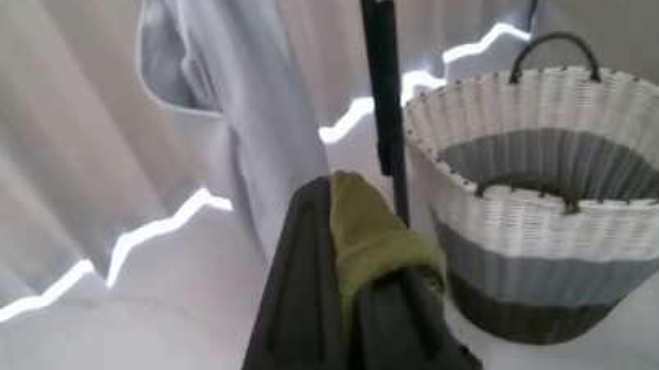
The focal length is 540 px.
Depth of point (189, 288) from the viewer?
1.348 m

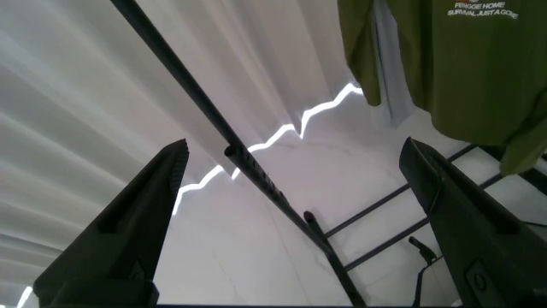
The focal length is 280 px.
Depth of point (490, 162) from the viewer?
1.008 m

